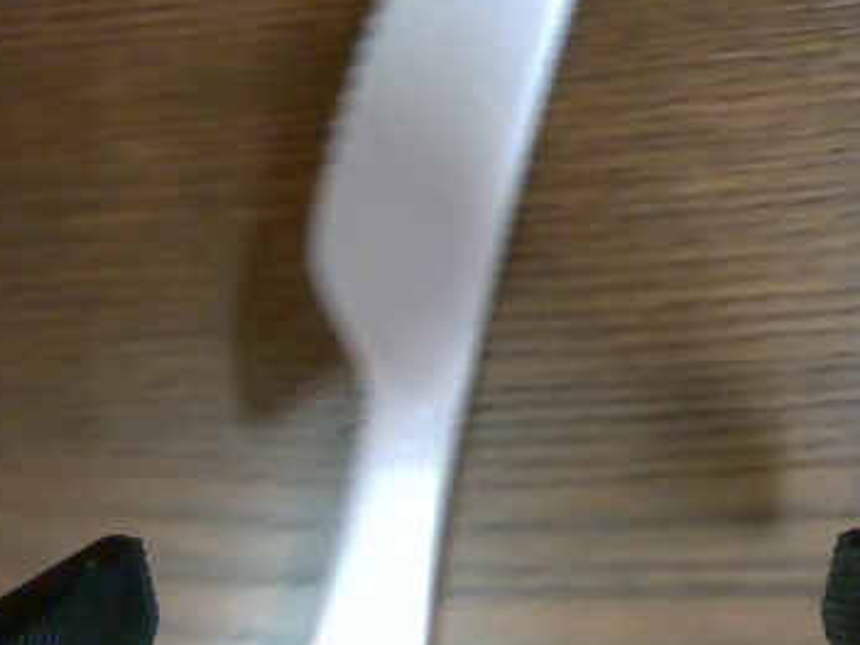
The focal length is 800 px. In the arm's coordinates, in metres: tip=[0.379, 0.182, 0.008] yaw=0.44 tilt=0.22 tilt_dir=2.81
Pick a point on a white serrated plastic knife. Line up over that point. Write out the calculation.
White serrated plastic knife: pixel (456, 57)
Spot straight below the gripper: (508, 499)
Gap right in the image ≈ -0.006 m
Gap up in the image ≈ 0.059 m
Image right, in the arm's axes = (cos(yaw), sin(yaw)) = (cos(0.44), sin(0.44)) = (0.905, 0.426)
Image up, in the arm's axes = (-sin(yaw), cos(yaw)) = (-0.426, 0.905)
Move = gap right × image right + gap up × image up = -0.006 × (0.905, 0.426) + 0.059 × (-0.426, 0.905) = (-0.031, 0.051) m
Target = tip + move = (0.379, 0.182) + (-0.031, 0.051) = (0.348, 0.233) m
Length of the move = √((-0.031)² + 0.051²) = 0.060 m
Lined up before the move (within 0.02 m)? 0.060 ≥ 0.02, so no
